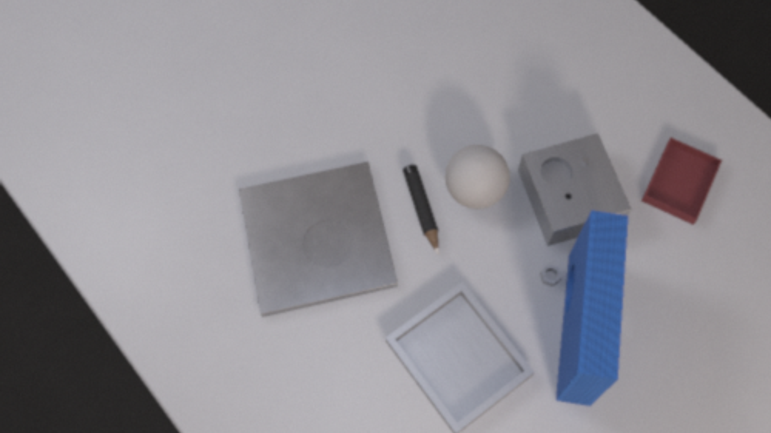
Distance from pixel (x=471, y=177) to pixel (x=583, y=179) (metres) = 0.100
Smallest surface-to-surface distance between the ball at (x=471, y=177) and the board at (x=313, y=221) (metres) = 0.062
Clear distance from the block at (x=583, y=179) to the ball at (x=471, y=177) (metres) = 0.015
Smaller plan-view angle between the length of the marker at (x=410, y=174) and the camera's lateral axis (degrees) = 74
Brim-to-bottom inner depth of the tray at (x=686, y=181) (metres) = 0.010
